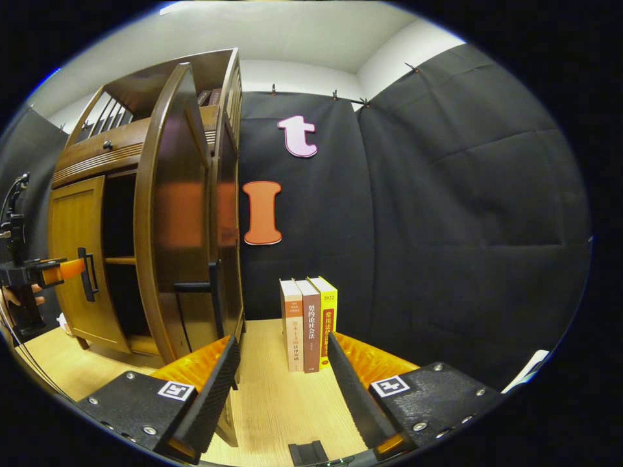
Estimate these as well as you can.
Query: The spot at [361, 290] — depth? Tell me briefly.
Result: The distance between the lens and the spot at [361, 290] is 987 millimetres.
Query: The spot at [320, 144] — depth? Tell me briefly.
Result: The distance between the lens and the spot at [320, 144] is 991 millimetres.
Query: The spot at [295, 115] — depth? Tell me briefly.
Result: The distance between the lens and the spot at [295, 115] is 974 millimetres.
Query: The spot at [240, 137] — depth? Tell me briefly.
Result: The distance between the lens and the spot at [240, 137] is 878 millimetres.
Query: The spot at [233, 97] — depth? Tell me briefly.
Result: The distance between the lens and the spot at [233, 97] is 501 millimetres.
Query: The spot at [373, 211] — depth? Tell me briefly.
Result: The distance between the lens and the spot at [373, 211] is 1033 millimetres.
